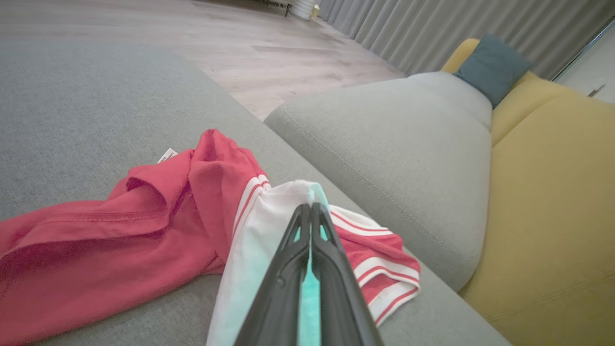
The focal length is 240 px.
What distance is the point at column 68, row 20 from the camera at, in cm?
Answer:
103.0cm
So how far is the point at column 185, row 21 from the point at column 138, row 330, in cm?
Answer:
193.8cm
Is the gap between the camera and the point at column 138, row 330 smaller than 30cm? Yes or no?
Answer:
yes
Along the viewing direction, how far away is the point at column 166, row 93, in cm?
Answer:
33.9cm
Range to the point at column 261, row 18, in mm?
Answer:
2225mm
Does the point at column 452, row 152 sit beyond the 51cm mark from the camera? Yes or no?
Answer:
yes
